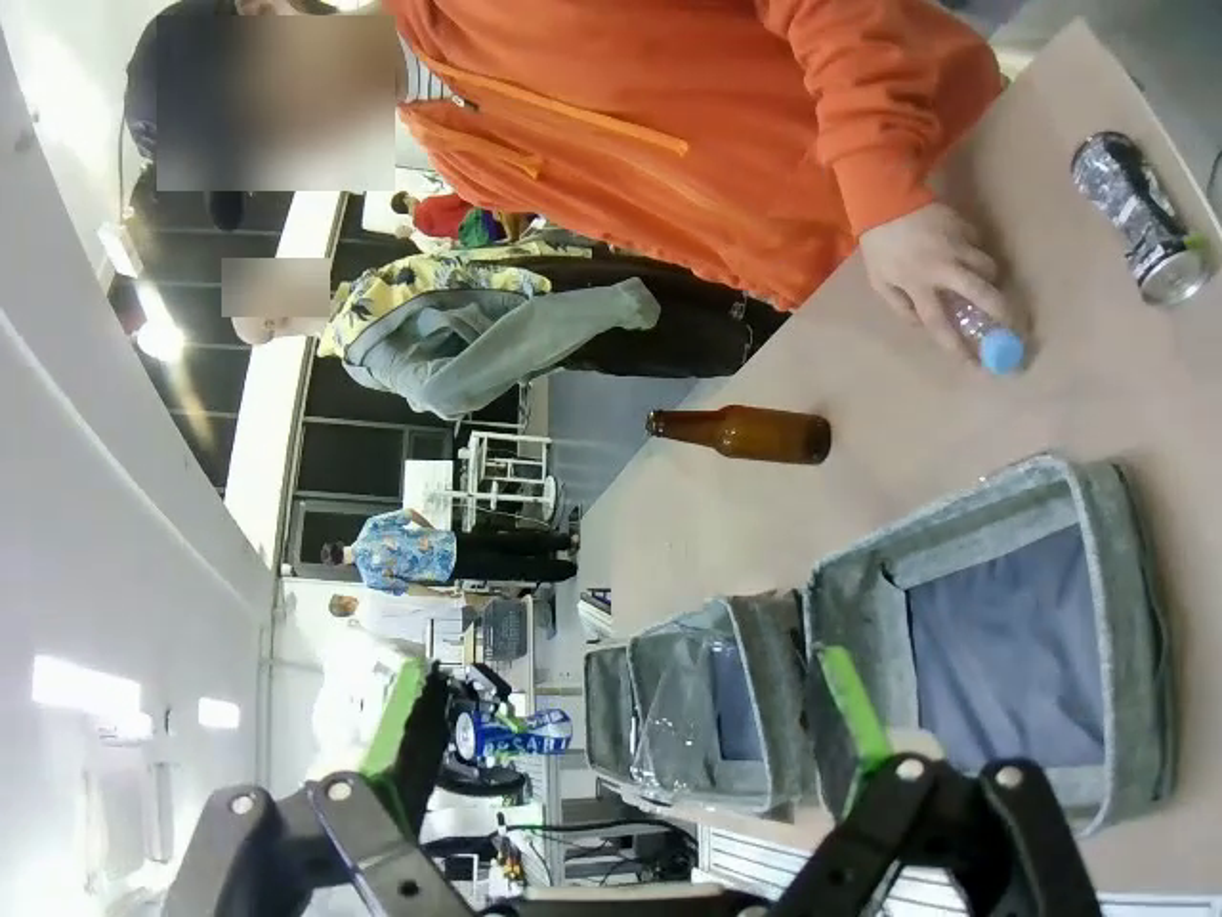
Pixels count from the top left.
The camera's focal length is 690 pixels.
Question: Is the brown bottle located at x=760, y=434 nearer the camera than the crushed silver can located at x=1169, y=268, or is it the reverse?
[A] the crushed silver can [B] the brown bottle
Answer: A

